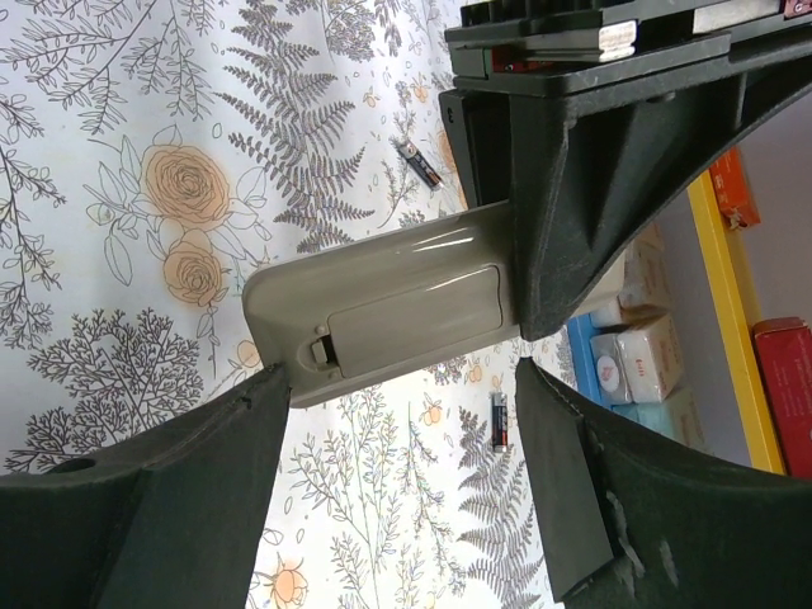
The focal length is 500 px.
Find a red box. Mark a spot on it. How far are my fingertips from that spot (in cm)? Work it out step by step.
Where the fingertips would meet: pixel (401, 374), depth ≈ 14.9 cm
Red box: pixel (782, 339), depth ≈ 43.0 cm
Ahead = object depth - fingertip depth = 43.0 - 14.9 = 28.1 cm
Right of the fingertips ≈ 32.9 cm
Down from the fingertips ≈ 0.6 cm
Total distance = sqrt(ahead^2 + right^2 + down^2) = sqrt(28.1^2 + 32.9^2 + 0.6^2) = 43.3 cm
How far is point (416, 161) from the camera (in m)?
0.354
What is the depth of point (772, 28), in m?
0.126
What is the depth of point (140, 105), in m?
0.212
